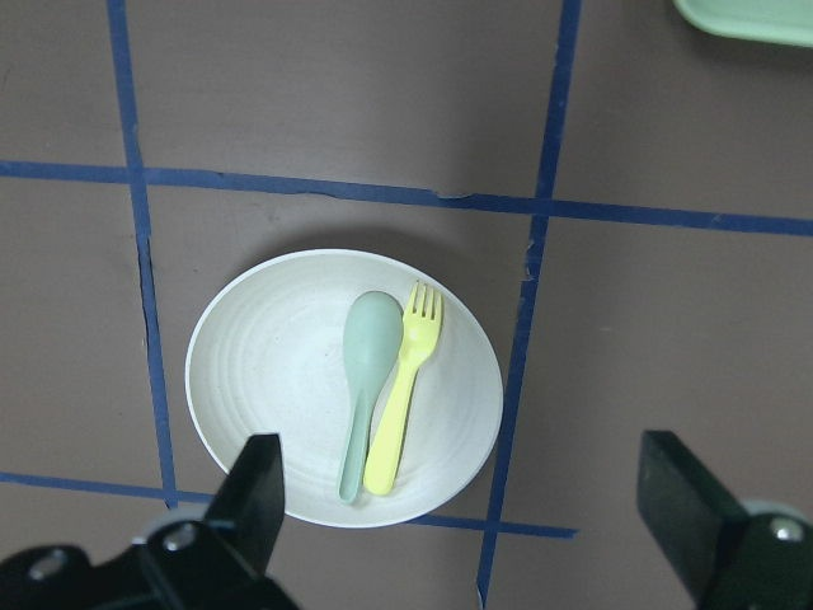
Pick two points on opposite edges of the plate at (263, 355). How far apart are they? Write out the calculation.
Real size: about 19.6 cm
Opposite edges: (216, 298), (474, 473)
Size in the image = sqrt((474 - 216)^2 + (473 - 298)^2) = 312 px
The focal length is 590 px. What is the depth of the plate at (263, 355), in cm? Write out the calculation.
Depth = focal length * real size / size in the image = 590 * 19.6 / 312 = 37.1 cm
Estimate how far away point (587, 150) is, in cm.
33.2
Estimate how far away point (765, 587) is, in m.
0.082
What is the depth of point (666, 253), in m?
0.352
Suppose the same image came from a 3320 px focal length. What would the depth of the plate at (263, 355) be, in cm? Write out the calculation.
Depth = focal length * real size / size in the image = 3320 * 19.6 / 312 = 208.6 cm
